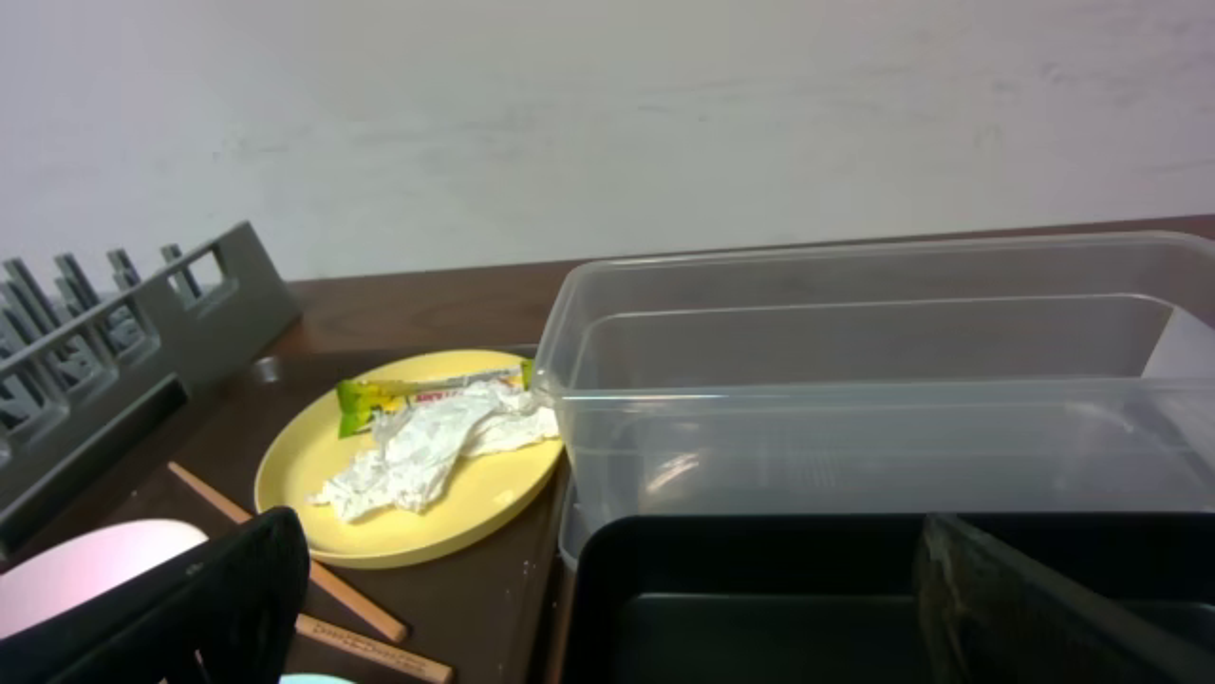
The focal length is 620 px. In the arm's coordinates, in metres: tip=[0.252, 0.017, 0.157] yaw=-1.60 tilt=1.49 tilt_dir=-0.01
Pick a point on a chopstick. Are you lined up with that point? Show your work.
Chopstick: at (338, 589)
Where the gripper would land if lowered vertically: below the picture
Offset right in the picture: about -0.155 m
Offset up in the picture: about 0.134 m
Picture right, in the arm's axes = (cos(yaw), sin(yaw)) = (cos(-1.60), sin(-1.60)) = (-0.029, -1.000)
Picture up, in the arm's axes = (-sin(yaw), cos(yaw)) = (1.000, -0.029)
Move = offset right * picture right + offset up * picture up = -0.155 * (-0.029, -1.000) + 0.134 * (1.000, -0.029) = (0.138, 0.151) m
Target = tip + move = (0.252, 0.017) + (0.138, 0.151) = (0.390, 0.168) m
Length of the move = sqrt(0.138^2 + 0.151^2) = 0.205 m
Lined up (within 0.02 m)? 0.205 >= 0.02, so no
